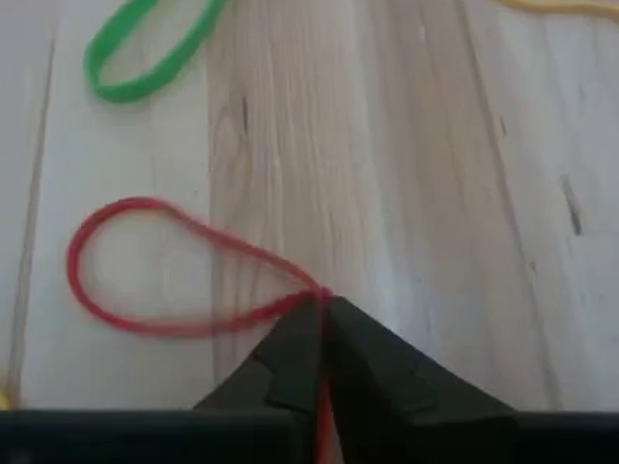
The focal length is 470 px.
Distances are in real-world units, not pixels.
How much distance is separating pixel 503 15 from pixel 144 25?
10.1 cm

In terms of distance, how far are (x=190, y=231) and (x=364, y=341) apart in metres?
0.052

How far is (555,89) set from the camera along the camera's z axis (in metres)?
0.130

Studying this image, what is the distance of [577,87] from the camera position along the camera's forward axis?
130 millimetres

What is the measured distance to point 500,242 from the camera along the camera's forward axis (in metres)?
0.116

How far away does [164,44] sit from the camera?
0.126 meters

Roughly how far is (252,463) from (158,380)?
0.233 feet

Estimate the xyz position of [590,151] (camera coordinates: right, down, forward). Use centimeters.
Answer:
(7.1, -2.1, 12.5)

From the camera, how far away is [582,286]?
4.47 inches

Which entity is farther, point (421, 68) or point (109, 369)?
point (421, 68)

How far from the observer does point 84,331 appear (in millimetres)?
102

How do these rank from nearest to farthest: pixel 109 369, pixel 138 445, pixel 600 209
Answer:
pixel 138 445, pixel 109 369, pixel 600 209

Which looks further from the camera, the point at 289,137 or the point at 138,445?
the point at 289,137

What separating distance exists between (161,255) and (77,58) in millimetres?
62

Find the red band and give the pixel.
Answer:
(123, 266)

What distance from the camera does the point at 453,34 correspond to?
5.25 inches

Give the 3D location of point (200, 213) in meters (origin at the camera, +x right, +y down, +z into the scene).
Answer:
(-0.027, -0.004, 0.113)

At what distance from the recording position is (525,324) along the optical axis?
4.32 inches
